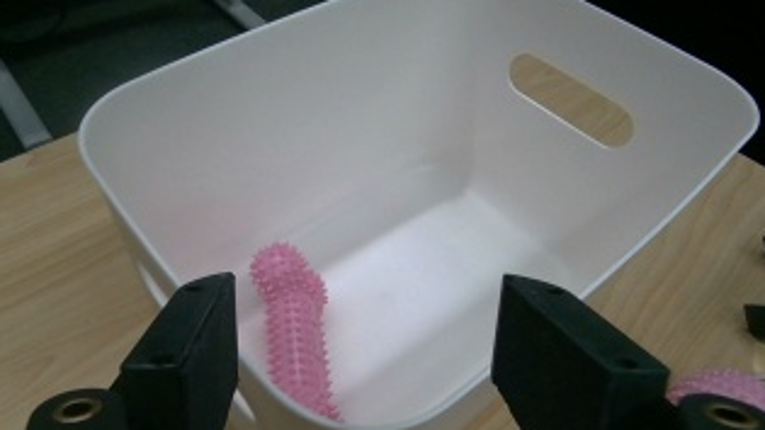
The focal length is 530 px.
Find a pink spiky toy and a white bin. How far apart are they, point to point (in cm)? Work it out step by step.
Pink spiky toy: at (292, 329), depth ~ 27.1 cm
White bin: at (166, 103), depth ~ 23.1 cm
Gap across the image ~ 11.6 cm
Depth gap = 27.1 - 23.1 = 4.0 cm
Straight-line distance = sqrt(gap across the image**2 + depth gap**2) = sqrt(11.6**2 + 4.0**2) = 12.3 cm
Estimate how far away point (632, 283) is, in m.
0.36
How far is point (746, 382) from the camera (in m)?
0.26
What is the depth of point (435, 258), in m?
0.35
